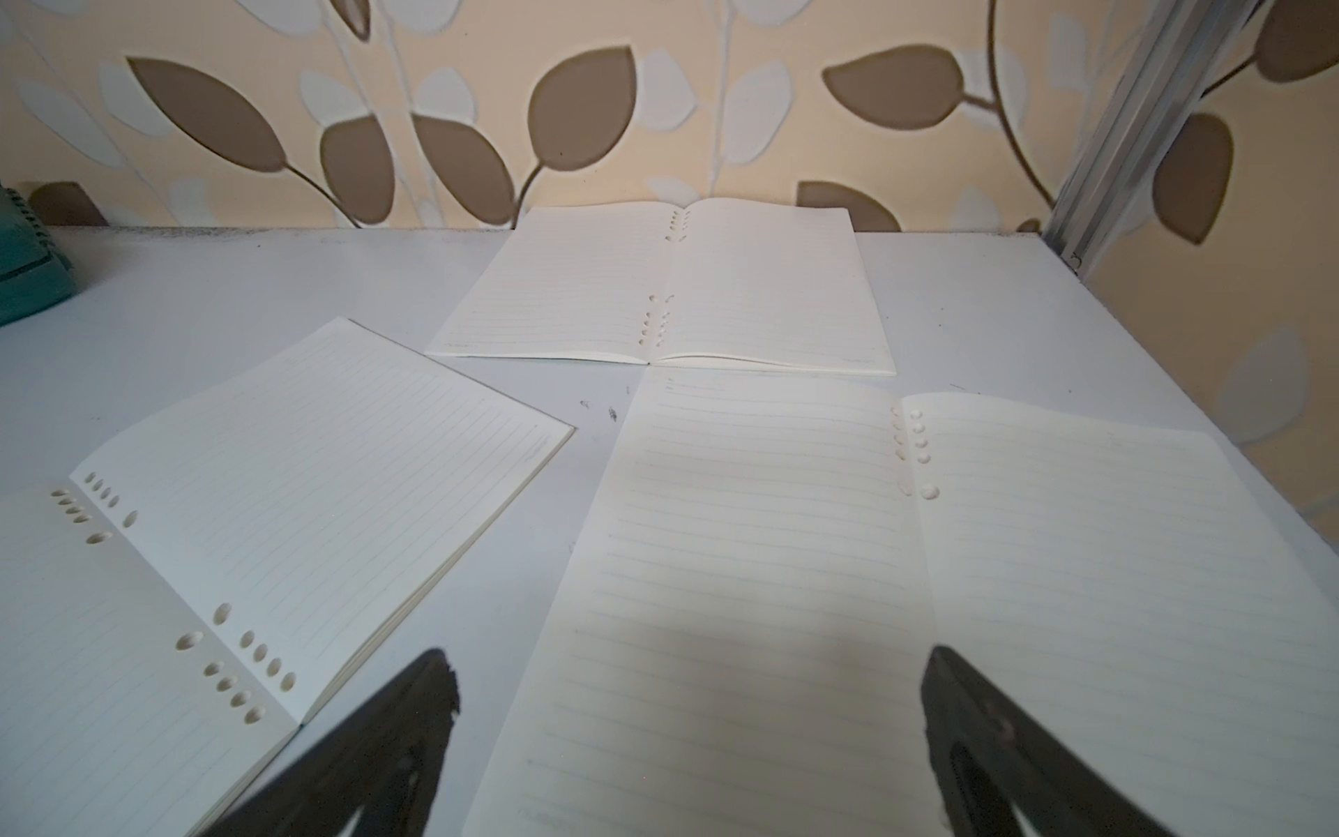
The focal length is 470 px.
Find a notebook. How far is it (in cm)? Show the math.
Pixel: (718, 283)
Endpoints: (484, 272), (870, 289)
Apparent size = sqrt((870 - 484)^2 + (289 - 272)^2) = 386 px
Real size ≈ 30.2 cm
Distance = focal length * real size / apparent size = 470 * 30.2 / 386 = 36.8 cm
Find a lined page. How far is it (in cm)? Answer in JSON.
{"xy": [718, 704], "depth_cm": 16.6}
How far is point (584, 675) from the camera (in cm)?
17.3
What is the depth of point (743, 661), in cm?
17.5
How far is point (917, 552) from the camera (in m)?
0.202
